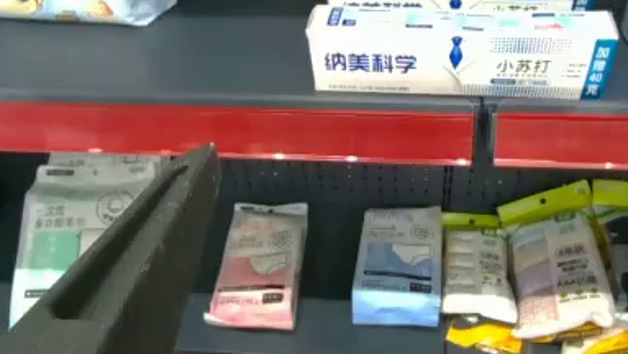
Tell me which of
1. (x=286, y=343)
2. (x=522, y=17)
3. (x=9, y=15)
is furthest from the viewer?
(x=286, y=343)

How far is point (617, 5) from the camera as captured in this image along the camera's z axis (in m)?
0.519

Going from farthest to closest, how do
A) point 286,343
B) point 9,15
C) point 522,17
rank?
point 286,343
point 9,15
point 522,17

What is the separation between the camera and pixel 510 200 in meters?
0.838

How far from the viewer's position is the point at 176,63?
469 mm

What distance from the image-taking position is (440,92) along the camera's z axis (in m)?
0.395

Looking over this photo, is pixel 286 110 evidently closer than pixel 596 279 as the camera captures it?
Yes

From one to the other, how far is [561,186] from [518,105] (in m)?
0.456

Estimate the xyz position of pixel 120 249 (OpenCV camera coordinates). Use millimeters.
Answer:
(-33, 13, 98)

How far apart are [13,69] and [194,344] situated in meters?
0.418

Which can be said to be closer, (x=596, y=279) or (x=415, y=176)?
(x=596, y=279)

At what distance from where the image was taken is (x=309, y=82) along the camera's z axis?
1.402 ft

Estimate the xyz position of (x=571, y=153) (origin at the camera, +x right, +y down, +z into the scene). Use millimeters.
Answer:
(188, -18, 376)

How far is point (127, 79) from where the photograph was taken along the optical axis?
454 mm

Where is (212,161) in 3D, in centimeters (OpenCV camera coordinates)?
(-2.3, -0.4, 12.6)

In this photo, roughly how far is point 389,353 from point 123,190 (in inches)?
17.32

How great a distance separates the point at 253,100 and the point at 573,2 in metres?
0.267

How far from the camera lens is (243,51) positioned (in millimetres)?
476

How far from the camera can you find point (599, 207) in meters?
0.725

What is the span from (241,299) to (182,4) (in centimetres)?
38.9

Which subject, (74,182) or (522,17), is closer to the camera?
(522,17)

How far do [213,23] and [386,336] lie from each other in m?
0.453

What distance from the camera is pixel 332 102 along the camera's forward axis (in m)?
0.404
